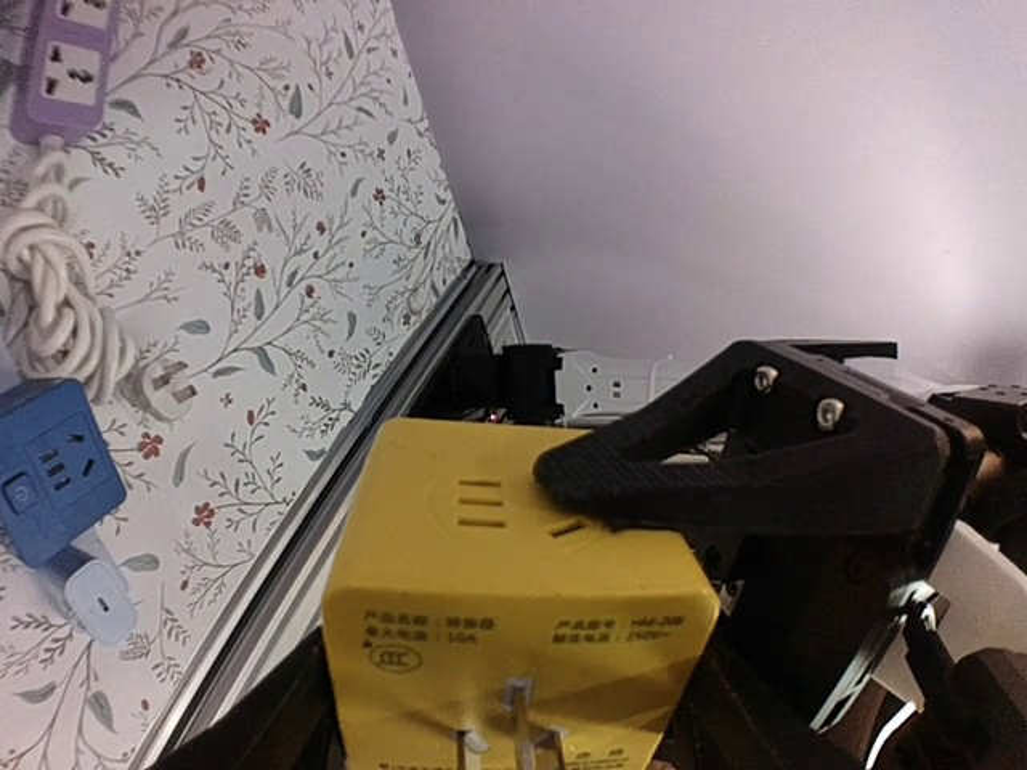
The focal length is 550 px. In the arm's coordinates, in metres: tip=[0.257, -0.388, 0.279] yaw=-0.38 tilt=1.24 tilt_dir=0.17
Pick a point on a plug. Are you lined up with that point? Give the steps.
Plug: at (61, 482)
Where the gripper would land, going straight down: (510, 659)
Error right in the image ~ -0.002 m
Error up in the image ~ 0.016 m
Image right, in the arm's axes = (cos(yaw), sin(yaw)) = (cos(-0.38), sin(-0.38)) = (0.929, -0.371)
Image up, in the arm's axes = (-sin(yaw), cos(yaw)) = (0.371, 0.929)
Move = error right * image right + error up * image up = -0.002 * (0.929, -0.371) + 0.016 * (0.371, 0.929) = (0.004, 0.016) m
Goal = tip + move = (0.257, -0.388) + (0.004, 0.016) = (0.261, -0.372) m
Length of the move = sqrt(0.004**2 + 0.016**2) = 0.016 m
Lined up (within 0.02 m)? 0.016 < 0.02, so yes
